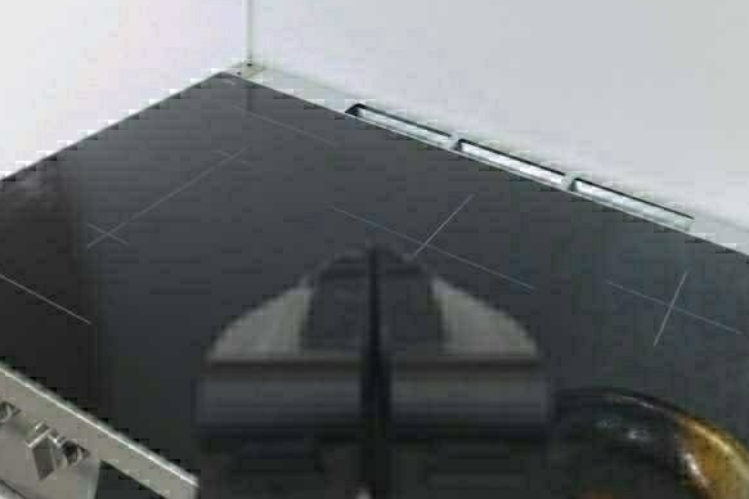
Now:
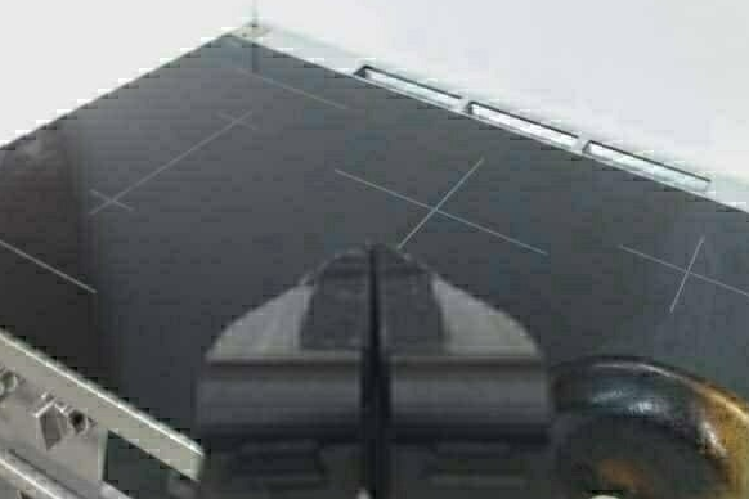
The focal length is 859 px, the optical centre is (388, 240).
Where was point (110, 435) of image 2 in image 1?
[103, 466]
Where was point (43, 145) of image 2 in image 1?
[42, 177]
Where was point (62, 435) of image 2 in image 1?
[54, 466]
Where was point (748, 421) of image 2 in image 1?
[729, 452]
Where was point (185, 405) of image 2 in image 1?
[179, 434]
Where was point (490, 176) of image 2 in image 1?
[480, 212]
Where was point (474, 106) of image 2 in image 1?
[463, 143]
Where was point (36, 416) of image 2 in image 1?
[29, 446]
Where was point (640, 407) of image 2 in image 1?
[624, 437]
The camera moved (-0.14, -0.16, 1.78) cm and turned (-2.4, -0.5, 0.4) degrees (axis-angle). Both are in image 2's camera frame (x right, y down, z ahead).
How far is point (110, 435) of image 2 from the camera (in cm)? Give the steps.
Same point in image 1: (103, 466)
Lens distortion: small
With the camera's turn undone = (103, 466) rotated by (2.4, 0.5, -0.4) degrees = (116, 429)
Disparity in x = 116 - 110 = 6 px, too small to triangulate
Estimated depth: about 62.1 cm
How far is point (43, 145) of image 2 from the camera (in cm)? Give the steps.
Same point in image 1: (42, 177)
Lens distortion: small
With the camera's turn undone = (42, 177) rotated by (2.4, 0.5, -0.4) degrees = (49, 143)
Disparity in x = 49 - 43 = 6 px, too small to triangulate
Estimated depth: about 80.1 cm
